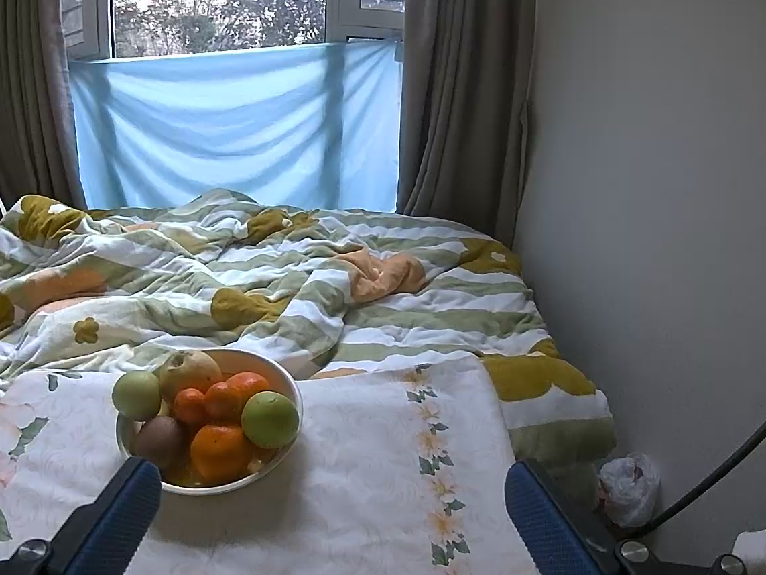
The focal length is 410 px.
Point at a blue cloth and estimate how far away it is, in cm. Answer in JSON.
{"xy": [289, 125], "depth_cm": 139.9}
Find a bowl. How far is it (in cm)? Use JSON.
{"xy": [234, 361], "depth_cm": 48.9}
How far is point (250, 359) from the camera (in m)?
0.484
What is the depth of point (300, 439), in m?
0.432
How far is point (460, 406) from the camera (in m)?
0.467
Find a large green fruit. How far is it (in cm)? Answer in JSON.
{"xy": [271, 416], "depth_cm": 36.5}
